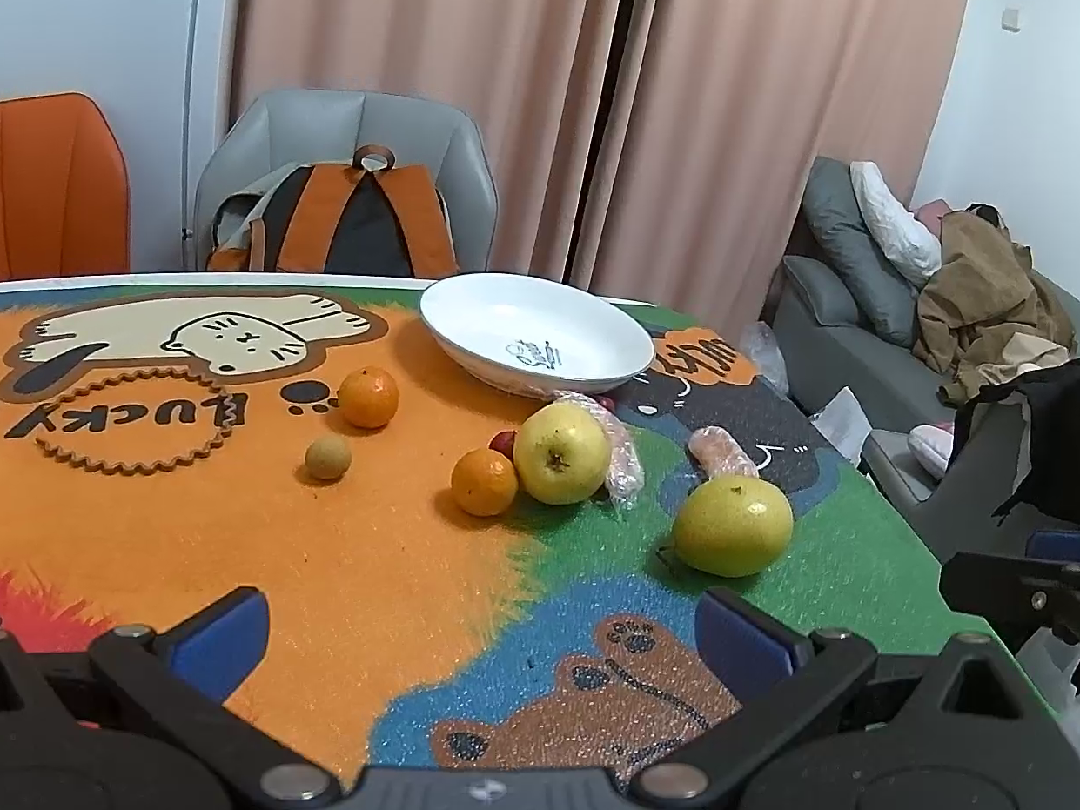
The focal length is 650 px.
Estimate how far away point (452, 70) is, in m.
1.466
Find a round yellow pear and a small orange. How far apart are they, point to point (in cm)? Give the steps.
Round yellow pear: at (735, 519), depth ≈ 34.9 cm
Small orange: at (484, 476), depth ≈ 36.9 cm
Difference in the image plane ≈ 14.6 cm
Depth difference = 36.9 - 34.9 = 2.0 cm
Straight-line distance = √(difference in the image plane² + depth difference²) = √(14.6² + 2.0²) = 14.7 cm
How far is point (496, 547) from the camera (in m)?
0.366
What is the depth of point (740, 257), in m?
2.025
